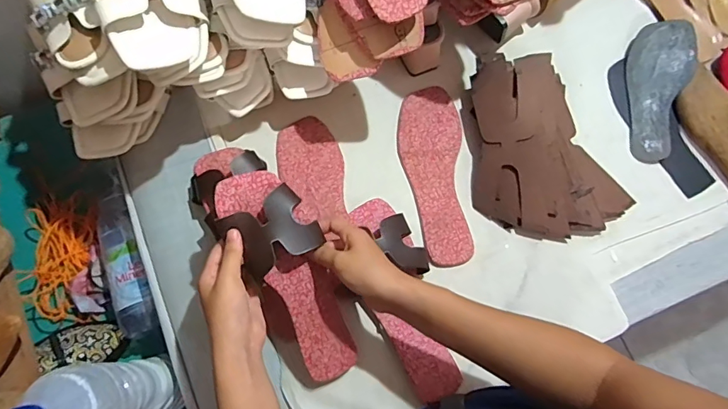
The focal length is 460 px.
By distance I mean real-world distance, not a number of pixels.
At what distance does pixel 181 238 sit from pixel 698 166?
0.690 metres

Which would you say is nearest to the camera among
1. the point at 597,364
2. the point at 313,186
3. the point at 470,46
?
the point at 597,364

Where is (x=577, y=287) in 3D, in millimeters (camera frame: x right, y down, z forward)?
(265, 103, 569)

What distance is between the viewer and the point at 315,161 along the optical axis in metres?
0.600

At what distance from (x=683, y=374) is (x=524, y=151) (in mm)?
1138

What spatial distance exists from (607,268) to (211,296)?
475 mm

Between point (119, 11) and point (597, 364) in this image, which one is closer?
point (597, 364)

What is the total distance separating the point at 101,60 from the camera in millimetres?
447

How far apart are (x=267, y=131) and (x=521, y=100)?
0.334 m

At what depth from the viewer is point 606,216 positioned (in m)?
0.583

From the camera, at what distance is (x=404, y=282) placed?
16.98 inches

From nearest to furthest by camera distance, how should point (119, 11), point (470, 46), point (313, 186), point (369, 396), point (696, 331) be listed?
point (119, 11), point (369, 396), point (313, 186), point (470, 46), point (696, 331)

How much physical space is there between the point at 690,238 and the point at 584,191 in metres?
0.159

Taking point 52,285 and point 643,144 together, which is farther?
point 52,285

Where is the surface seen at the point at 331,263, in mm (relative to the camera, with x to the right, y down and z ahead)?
(-32, 59, 451)

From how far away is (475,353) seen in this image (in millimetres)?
416

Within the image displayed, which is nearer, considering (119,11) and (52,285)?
(119,11)

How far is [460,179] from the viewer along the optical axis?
23.66 inches

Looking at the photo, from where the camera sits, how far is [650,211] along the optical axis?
0.601 meters

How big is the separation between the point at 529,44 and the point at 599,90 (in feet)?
0.384

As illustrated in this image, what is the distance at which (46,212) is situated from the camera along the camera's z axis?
0.706 meters

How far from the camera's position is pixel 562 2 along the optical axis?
0.683m

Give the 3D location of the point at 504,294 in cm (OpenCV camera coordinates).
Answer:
(17.4, 11.1, 56.8)
